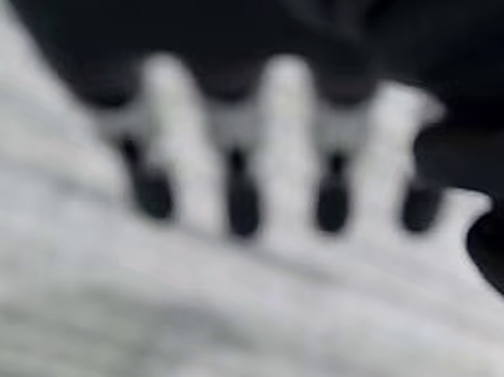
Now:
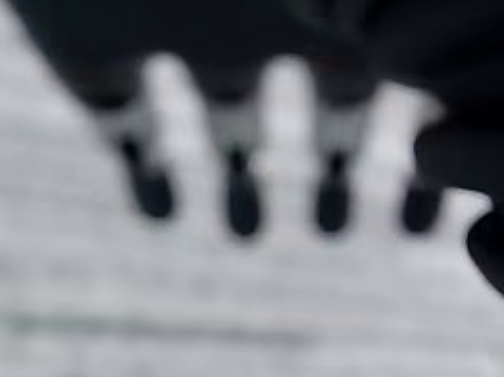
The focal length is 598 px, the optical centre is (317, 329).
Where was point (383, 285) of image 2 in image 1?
[427, 249]
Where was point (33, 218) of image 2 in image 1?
hidden
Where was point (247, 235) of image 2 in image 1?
on the gripper
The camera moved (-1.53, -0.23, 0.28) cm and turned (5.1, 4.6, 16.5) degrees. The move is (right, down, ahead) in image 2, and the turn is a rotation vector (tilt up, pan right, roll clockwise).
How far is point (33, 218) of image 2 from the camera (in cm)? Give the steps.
Same point in image 1: hidden, so can't triangulate
Depth ≈ 29.0 cm
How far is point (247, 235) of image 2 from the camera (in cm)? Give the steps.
Same point in image 1: it moves with the camera, so can't triangulate
Depth ≈ 34.3 cm
